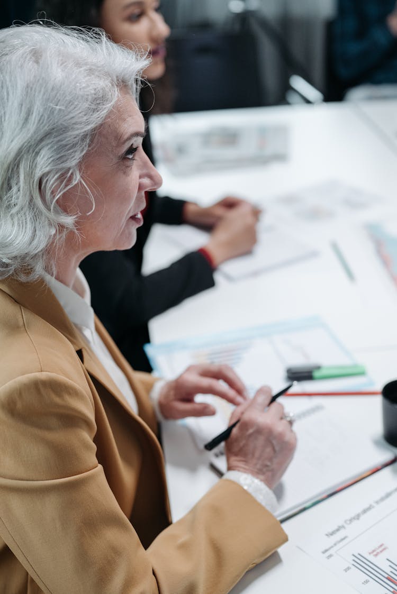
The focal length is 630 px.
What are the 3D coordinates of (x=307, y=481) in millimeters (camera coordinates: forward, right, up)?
(1011, 176, -298)

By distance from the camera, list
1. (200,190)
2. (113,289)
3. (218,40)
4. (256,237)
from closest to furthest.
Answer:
(113,289)
(256,237)
(200,190)
(218,40)

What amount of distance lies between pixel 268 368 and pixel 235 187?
1068 mm

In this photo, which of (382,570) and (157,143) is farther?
(157,143)

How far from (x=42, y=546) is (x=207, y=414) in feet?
1.48

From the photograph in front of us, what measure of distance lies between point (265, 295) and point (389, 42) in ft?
8.40

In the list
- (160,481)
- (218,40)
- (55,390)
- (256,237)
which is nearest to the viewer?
(55,390)

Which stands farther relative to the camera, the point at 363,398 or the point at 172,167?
the point at 172,167

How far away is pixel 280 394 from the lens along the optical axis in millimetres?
1082

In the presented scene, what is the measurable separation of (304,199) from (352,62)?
1.95 m

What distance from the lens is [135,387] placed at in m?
1.17

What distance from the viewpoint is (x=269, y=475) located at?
0.98 metres

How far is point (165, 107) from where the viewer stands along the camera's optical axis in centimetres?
228

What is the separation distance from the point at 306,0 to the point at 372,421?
13.1ft

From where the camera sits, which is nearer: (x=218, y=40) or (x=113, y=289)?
(x=113, y=289)

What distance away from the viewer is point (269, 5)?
440 centimetres

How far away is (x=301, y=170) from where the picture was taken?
88.4 inches

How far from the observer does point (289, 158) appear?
2346mm

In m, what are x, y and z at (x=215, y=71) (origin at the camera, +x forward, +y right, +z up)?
(3.14, 0.09, 1.13)

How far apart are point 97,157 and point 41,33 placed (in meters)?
0.19

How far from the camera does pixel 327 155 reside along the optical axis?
92.2 inches

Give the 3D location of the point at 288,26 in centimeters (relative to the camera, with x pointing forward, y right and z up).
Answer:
(451, 65, 195)

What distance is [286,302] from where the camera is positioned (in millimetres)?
1524
